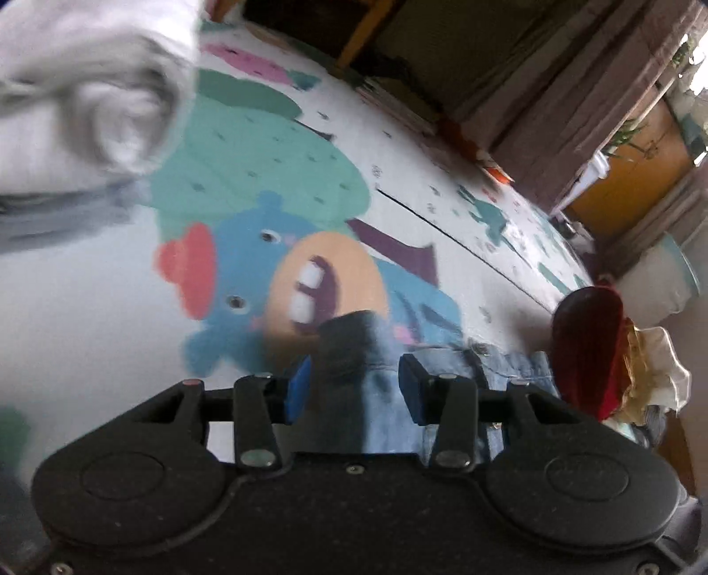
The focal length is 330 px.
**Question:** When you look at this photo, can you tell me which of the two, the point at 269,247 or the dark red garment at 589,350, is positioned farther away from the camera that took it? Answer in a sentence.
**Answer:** The dark red garment at 589,350 lies farther out.

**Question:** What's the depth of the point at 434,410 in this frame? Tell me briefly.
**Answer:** Maybe 10.1 cm.

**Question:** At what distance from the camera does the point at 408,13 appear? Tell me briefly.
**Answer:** Estimated at 85.3 cm.

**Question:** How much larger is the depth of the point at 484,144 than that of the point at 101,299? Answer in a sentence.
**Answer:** It's 60.4 cm farther away.

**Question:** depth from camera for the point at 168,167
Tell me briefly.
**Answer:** Roughly 23.7 cm from the viewpoint.

